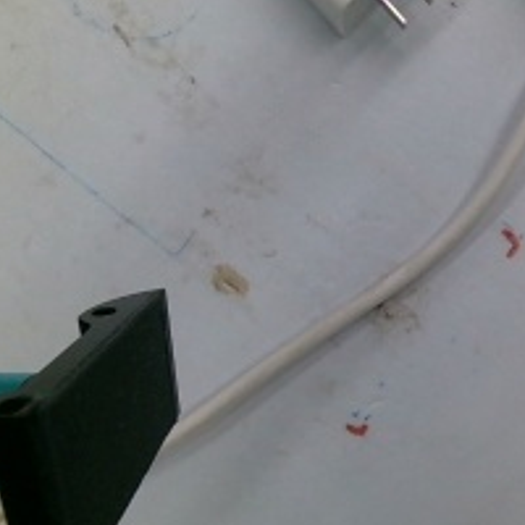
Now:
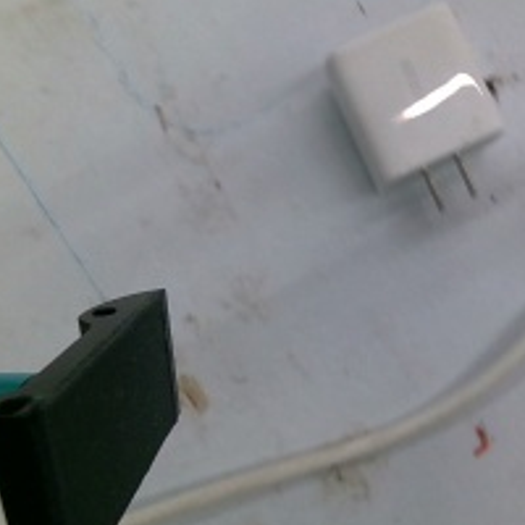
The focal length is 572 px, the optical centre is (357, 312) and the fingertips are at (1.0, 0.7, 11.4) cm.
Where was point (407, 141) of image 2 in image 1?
out of view
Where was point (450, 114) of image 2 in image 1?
out of view
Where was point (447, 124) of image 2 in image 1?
out of view
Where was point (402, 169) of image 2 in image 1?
out of view
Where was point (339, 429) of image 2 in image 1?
[374, 271]
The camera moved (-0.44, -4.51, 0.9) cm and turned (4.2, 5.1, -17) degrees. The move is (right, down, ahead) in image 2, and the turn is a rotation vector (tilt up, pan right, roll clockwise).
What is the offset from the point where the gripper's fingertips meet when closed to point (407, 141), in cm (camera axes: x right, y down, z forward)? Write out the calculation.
Match in image 1: out of view, so can't triangulate
Estimated depth ≈ 19.1 cm
Right of the camera = (x - centre x) × depth / focal length = (407 - 357) × 19.1 / 572 = 1.7 cm
Down from the camera = (y - centre y) × depth / focal length = (141 - 312) × 19.1 / 572 = -5.7 cm
Offset = (right, down, depth) - fingertips = (1.7, -5.7, 19.1) - (1.0, 0.7, 11.4) = (0.7, -6.4, 7.7) cm
Between the fingers? no
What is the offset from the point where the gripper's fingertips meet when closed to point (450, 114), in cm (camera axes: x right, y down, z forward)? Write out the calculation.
Match in image 1: out of view, so can't triangulate
Estimated depth ≈ 19.0 cm
Right of the camera = (x - centre x) × depth / focal length = (450 - 357) × 19.0 / 572 = 3.1 cm
Down from the camera = (y - centre y) × depth / focal length = (114 - 312) × 19.0 / 572 = -6.6 cm
Offset = (right, down, depth) - fingertips = (3.1, -6.6, 19.0) - (1.0, 0.7, 11.4) = (2.1, -7.3, 7.6) cm
Between the fingers? no
